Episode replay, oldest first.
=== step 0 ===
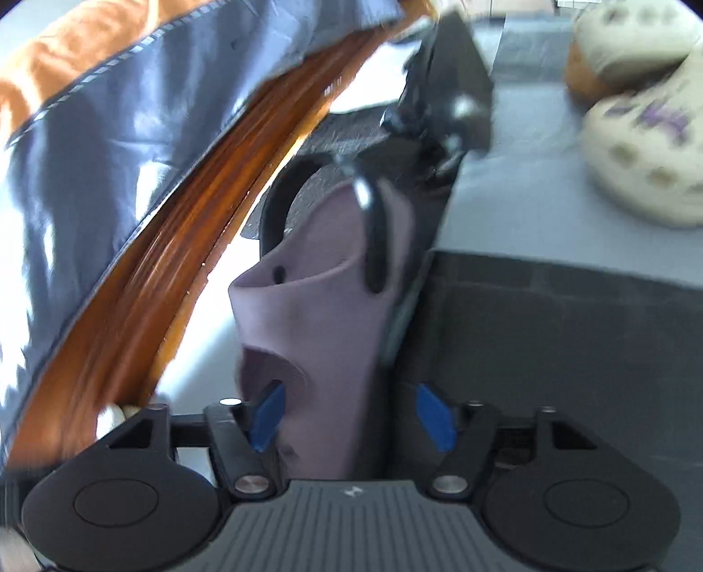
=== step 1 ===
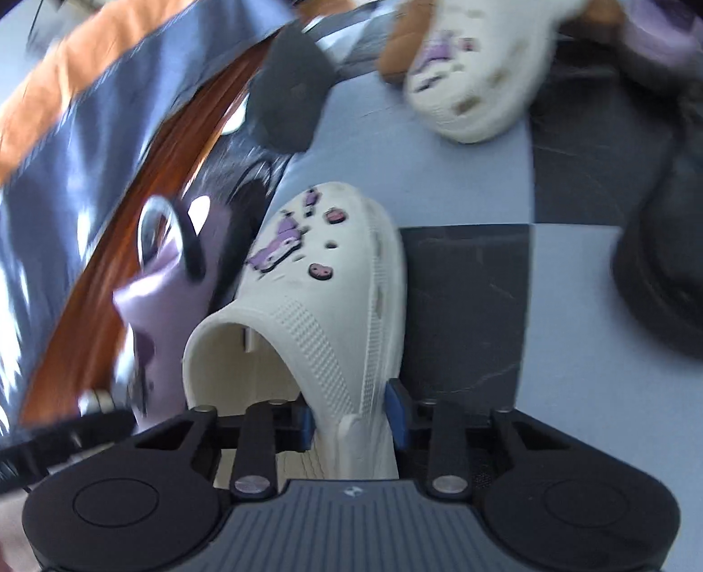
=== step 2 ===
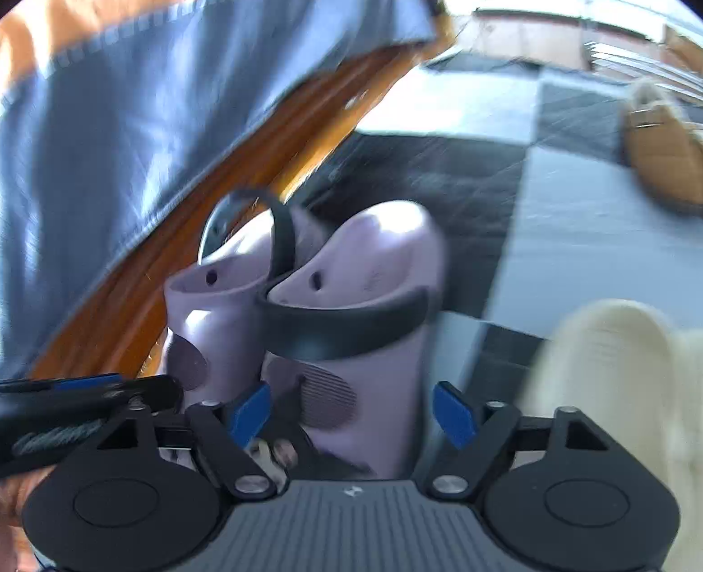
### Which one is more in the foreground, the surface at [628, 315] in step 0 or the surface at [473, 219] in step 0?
the surface at [628, 315] in step 0

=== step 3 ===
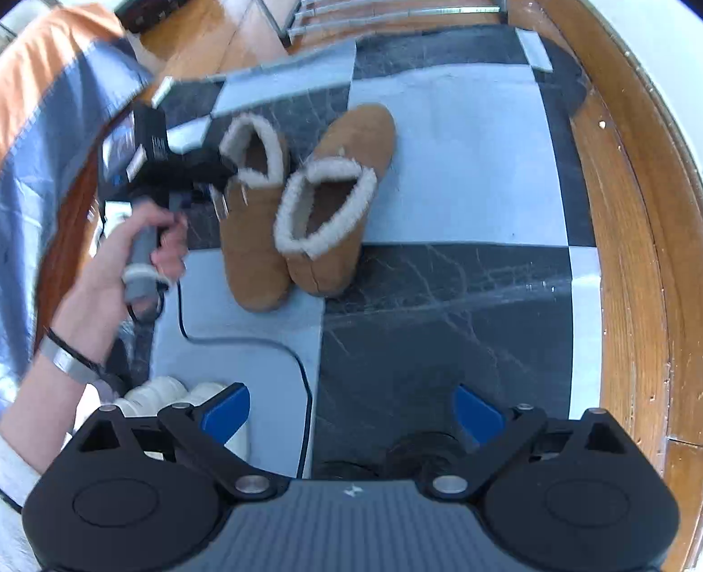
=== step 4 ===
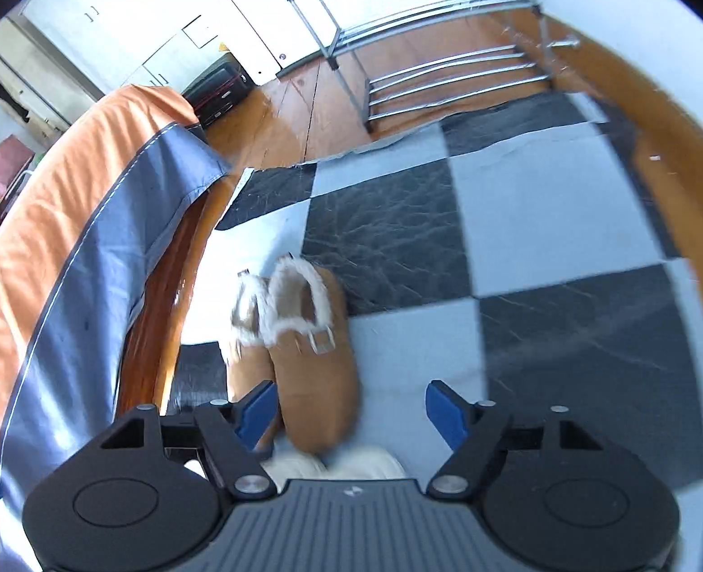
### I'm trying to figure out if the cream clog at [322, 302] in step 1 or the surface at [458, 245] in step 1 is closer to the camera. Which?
the cream clog at [322, 302] in step 1

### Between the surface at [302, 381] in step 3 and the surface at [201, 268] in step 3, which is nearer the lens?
the surface at [302, 381] in step 3

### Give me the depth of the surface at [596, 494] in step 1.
4.3 cm

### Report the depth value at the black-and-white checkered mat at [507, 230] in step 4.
41.1 cm

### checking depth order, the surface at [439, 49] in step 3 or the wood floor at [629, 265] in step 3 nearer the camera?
the wood floor at [629, 265] in step 3

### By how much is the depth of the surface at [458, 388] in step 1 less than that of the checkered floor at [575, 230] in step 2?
8.7 cm

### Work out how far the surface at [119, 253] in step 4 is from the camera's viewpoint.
50.7 cm

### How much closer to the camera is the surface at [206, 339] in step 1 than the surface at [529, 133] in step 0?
15.7 cm

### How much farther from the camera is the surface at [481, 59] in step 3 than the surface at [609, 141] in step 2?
5.0 cm

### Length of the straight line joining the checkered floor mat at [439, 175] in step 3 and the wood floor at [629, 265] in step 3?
24.6 cm

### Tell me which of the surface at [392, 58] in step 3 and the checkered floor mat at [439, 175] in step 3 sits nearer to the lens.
the checkered floor mat at [439, 175] in step 3

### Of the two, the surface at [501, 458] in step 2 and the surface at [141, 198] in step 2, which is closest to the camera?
the surface at [501, 458] in step 2

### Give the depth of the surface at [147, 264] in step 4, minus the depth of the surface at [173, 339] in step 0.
16.7 cm

